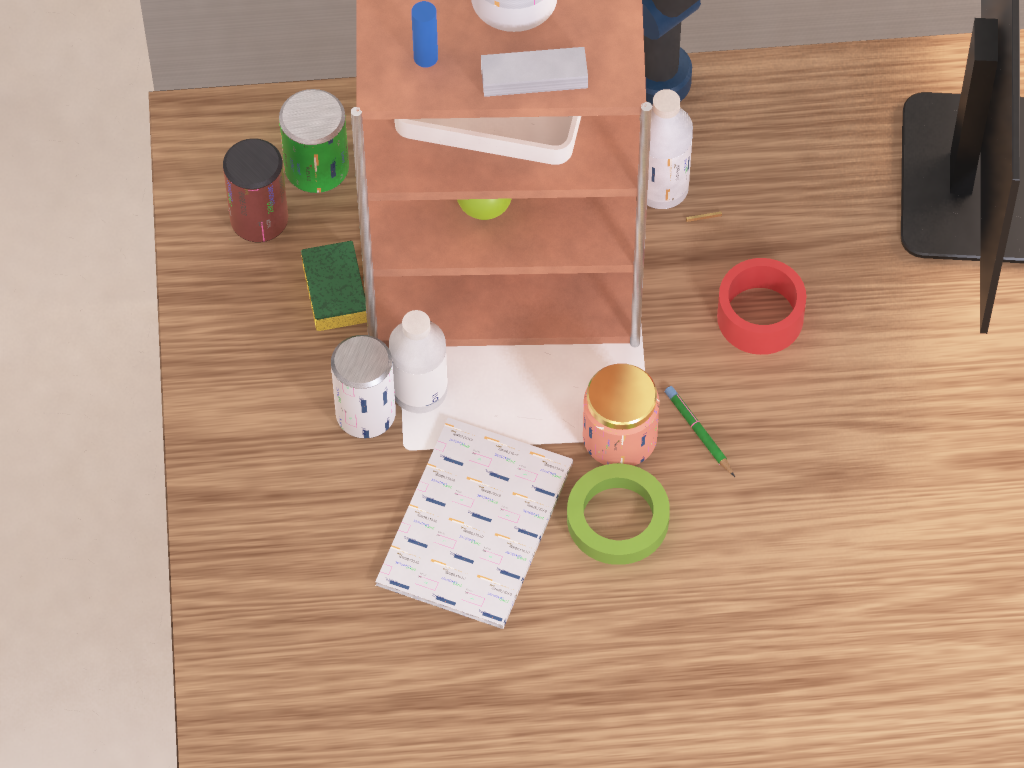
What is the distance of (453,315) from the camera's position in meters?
4.17

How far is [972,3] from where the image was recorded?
4636 millimetres

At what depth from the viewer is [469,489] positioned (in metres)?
4.07

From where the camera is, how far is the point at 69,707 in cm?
481.4

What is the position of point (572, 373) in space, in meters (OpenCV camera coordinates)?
(0.067, -0.012, 4.151)

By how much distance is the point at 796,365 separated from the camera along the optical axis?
415.6 cm

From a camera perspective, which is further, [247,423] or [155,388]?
[155,388]

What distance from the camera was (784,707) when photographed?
395.6 centimetres

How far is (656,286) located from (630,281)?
0.111 feet

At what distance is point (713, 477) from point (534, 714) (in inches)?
13.49

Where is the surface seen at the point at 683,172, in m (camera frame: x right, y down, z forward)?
(0.192, -0.237, 4.205)

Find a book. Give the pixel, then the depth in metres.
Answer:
(474, 523), 4.051 metres

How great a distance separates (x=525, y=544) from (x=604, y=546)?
0.09m

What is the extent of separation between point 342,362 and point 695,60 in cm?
62.5

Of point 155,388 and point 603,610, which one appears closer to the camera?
point 603,610

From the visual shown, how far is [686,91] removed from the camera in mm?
4317

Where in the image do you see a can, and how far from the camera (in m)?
[314, 140], 4.173 m

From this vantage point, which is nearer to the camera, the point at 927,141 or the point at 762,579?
the point at 762,579

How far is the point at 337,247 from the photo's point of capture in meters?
4.20
